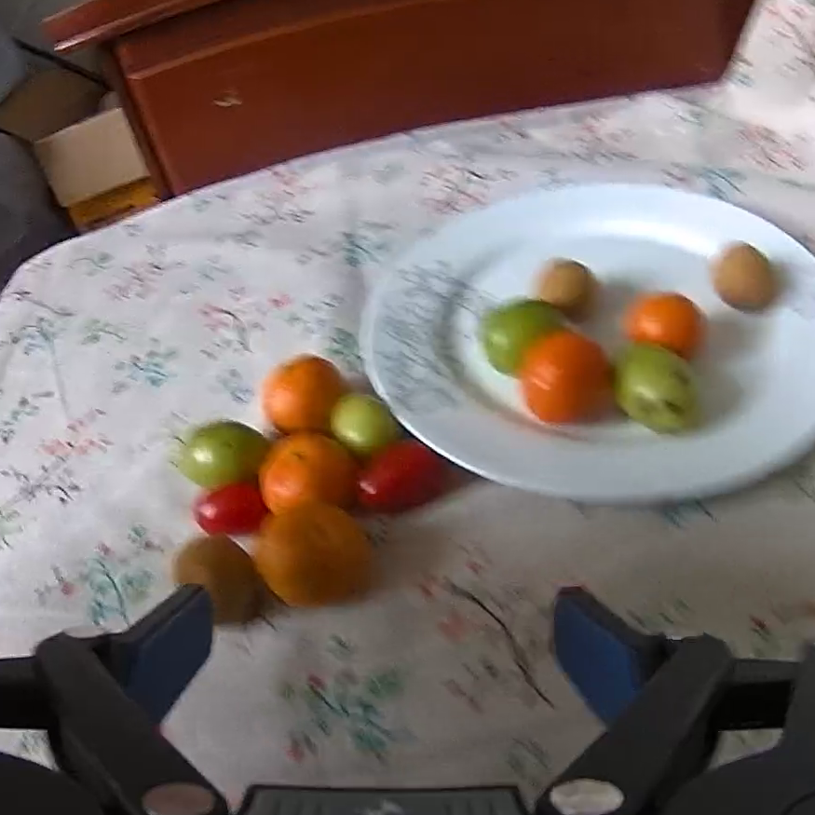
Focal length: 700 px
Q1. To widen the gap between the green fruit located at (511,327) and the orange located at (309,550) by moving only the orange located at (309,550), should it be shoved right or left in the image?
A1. left

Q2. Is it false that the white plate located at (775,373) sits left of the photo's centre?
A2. yes

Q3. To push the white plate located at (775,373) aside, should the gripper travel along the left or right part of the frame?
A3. right

